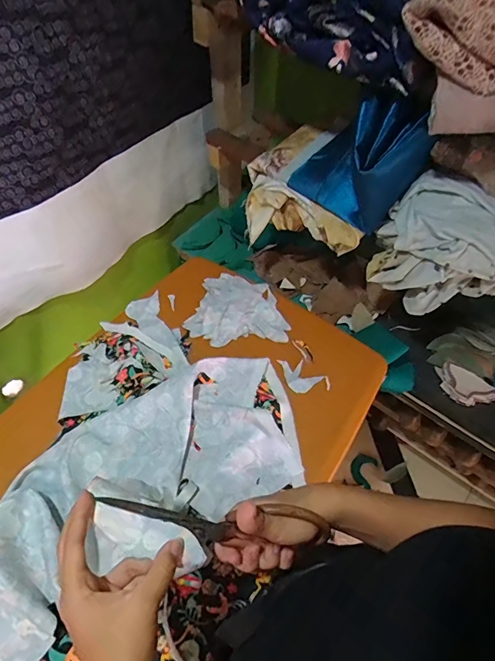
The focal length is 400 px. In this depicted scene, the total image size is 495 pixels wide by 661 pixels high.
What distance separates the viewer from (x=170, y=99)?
863mm

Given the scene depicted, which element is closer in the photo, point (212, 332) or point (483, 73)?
point (483, 73)

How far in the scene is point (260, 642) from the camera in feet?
1.32

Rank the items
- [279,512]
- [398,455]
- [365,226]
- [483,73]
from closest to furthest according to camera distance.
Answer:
[279,512], [483,73], [365,226], [398,455]

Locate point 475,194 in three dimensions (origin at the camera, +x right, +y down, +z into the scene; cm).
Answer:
(34.5, -20.6, 60.7)

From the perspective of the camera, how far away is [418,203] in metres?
0.64

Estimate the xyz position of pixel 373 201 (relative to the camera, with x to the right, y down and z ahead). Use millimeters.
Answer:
(203, -209, 648)

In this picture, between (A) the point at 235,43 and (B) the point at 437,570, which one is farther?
(A) the point at 235,43

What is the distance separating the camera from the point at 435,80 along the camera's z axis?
504 millimetres

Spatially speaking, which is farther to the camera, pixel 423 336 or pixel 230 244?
pixel 230 244

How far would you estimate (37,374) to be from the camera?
1.01m

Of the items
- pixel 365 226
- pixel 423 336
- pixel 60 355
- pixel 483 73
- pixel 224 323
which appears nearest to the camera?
pixel 483 73

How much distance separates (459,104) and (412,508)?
47.8cm

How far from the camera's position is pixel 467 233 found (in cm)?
58.8

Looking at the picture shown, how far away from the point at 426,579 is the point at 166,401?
1.359 feet

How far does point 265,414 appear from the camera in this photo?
0.61m

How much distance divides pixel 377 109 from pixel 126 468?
25.39 inches

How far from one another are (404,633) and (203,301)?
1.937 ft

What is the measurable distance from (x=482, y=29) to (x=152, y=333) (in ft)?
2.07

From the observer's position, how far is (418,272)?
65.0cm

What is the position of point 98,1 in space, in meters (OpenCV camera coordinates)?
(-0.245, -0.541, 0.659)

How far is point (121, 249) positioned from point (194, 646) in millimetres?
807

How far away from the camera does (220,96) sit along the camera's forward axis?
88.3 cm
